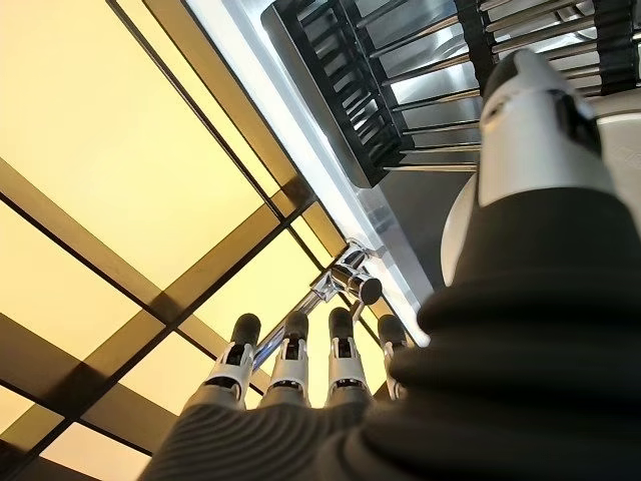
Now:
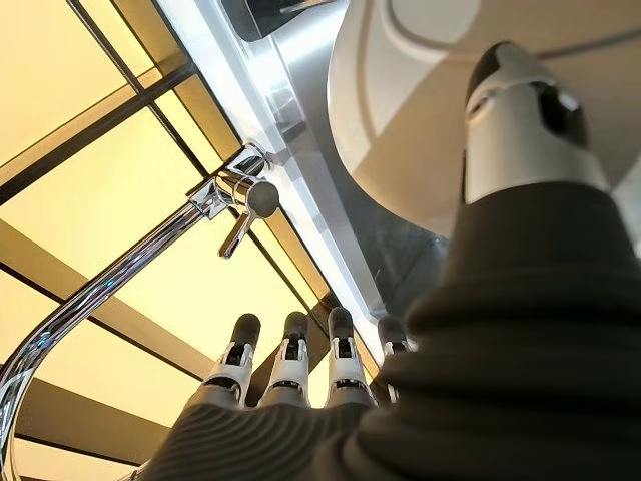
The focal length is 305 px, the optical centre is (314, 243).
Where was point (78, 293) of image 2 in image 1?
hidden
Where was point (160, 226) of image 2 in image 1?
[293, 312]
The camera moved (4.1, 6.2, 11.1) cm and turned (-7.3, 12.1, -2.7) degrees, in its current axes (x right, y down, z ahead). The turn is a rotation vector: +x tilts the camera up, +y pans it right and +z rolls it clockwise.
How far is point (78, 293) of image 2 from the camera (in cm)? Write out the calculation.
Same point in image 1: hidden, so can't triangulate
Depth ≈ 32.4 cm
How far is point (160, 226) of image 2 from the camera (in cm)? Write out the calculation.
Same point in image 1: (293, 312)
Lens distortion: small
With the camera's turn undone = (293, 312) rotated by (7.3, -12.1, 2.7) degrees = (225, 271)
Parallax in x = 225 − 160 = 65 px
Pixels from centre = 225 − 314 = -89 px
Depth = (focal length × move right − pixels from centre × move ahead) / parallax = (305 × 4.1 − (-89) × 11.1) / 65 = (1250.5 − (-987.9)) / 65 = 2238.4 / 65 = 34.4 cm
